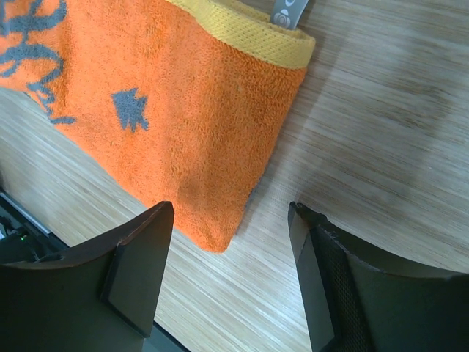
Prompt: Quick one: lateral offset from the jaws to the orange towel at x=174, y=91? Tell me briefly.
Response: 1 inch left.

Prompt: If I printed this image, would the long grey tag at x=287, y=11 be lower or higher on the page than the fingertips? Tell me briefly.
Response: The long grey tag at x=287, y=11 is higher in the image.

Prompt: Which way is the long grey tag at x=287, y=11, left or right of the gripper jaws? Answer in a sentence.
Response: That's right.

